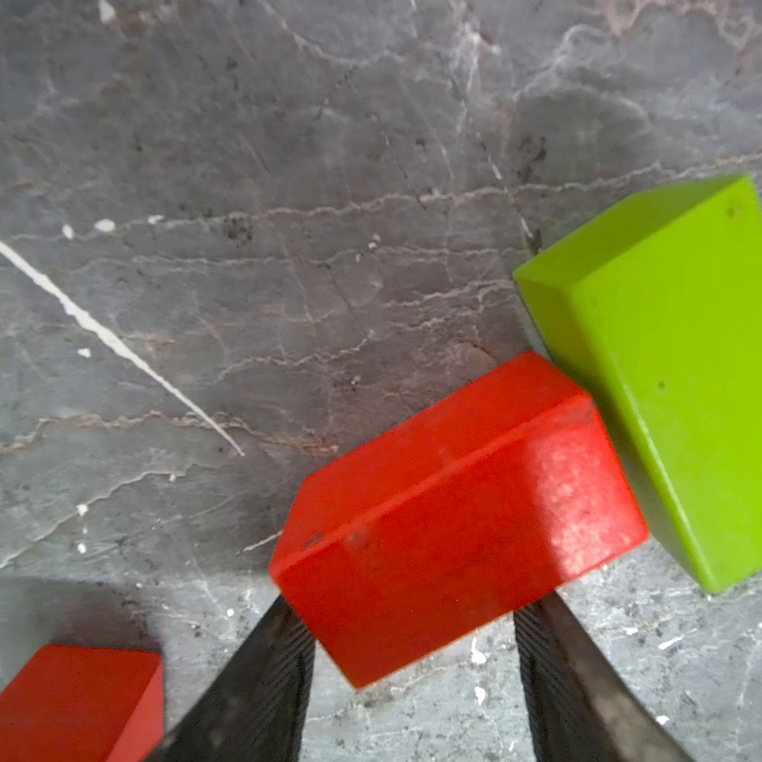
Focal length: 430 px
### what's the side-to-side gap from the fingers to the red block at (474,509)
Use inches.
Right 0.4 in.

### Is the green block at (660,308) on the gripper's right or left side?
a. right
b. left
a

